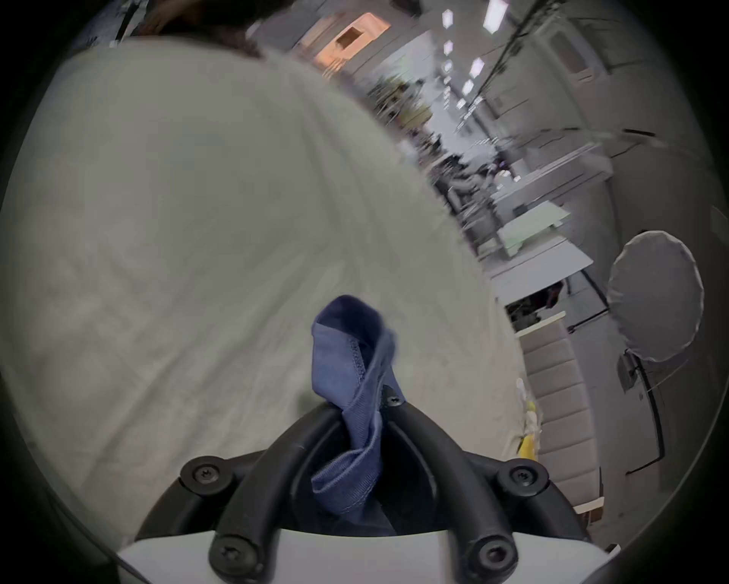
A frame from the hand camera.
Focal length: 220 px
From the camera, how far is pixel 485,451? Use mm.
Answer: The camera is 296 millimetres from pixel 485,451.
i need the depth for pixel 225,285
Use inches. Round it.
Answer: It's about 5 inches away.
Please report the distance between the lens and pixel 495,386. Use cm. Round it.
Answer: Somewhere near 46 centimetres.
